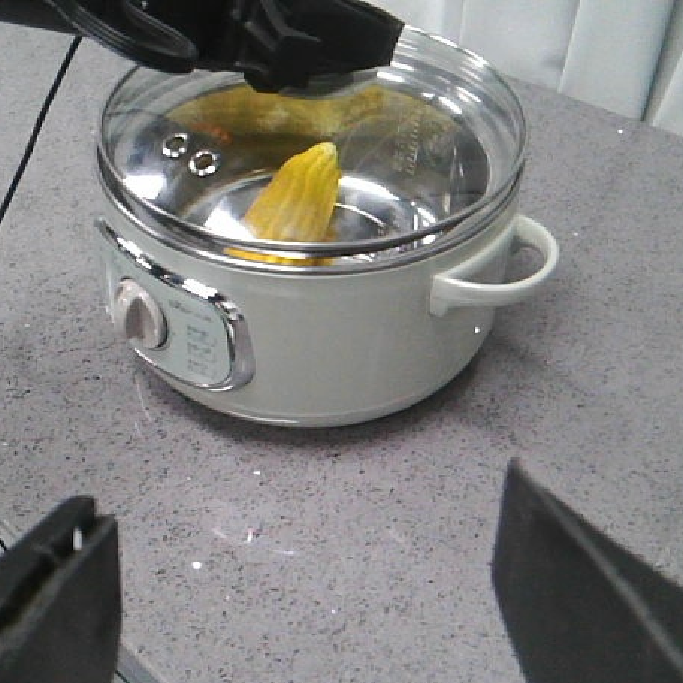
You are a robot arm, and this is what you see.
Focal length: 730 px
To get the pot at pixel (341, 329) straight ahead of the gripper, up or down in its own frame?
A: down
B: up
A: down
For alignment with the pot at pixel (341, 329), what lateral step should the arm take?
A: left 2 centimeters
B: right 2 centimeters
B: right 2 centimeters
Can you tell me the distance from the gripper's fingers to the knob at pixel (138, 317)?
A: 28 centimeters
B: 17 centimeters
A: 28 centimeters
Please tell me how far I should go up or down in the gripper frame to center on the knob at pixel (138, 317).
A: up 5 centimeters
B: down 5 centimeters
B: down 5 centimeters
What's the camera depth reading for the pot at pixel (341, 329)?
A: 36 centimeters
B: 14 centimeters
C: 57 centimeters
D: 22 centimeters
A: 36 centimeters
